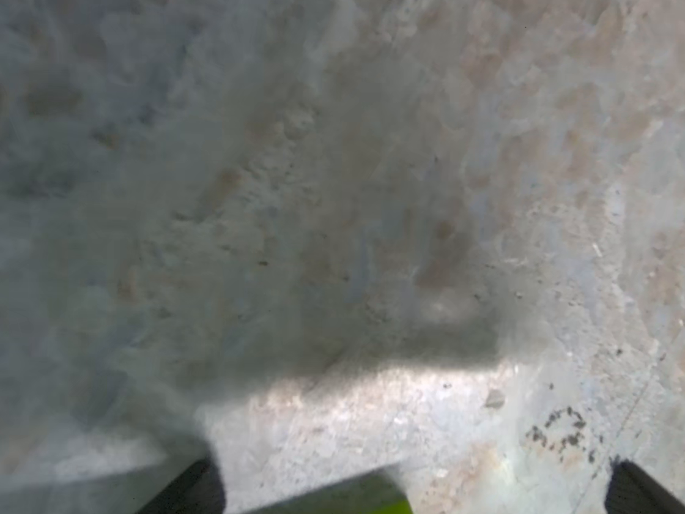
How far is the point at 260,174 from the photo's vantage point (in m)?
0.087

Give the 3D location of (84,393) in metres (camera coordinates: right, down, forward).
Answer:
(-0.050, 0.025, 0.094)

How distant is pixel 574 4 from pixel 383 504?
0.129 meters

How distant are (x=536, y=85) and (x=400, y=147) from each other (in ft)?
0.117

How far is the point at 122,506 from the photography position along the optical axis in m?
0.103

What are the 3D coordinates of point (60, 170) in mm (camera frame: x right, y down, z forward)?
(-49, -15, 82)

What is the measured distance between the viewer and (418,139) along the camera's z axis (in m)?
0.089

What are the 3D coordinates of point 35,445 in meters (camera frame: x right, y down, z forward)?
(-0.060, 0.035, 0.096)

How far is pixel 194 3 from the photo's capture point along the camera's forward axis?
0.077 m

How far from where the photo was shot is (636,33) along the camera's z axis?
0.089m

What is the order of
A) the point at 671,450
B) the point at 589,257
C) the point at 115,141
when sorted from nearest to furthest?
1. the point at 115,141
2. the point at 589,257
3. the point at 671,450

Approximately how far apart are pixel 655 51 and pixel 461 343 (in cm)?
8.6

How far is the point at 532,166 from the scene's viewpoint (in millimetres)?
94

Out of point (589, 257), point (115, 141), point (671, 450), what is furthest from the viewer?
point (671, 450)

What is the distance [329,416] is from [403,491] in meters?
0.033

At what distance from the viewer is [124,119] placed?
8.1 centimetres

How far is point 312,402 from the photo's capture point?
0.338ft

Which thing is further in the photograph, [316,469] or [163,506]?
[316,469]

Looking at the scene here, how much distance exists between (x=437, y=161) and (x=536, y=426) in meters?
0.082

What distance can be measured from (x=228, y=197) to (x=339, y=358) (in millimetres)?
43

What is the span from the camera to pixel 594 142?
95 mm

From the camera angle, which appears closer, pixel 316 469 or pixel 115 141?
pixel 115 141
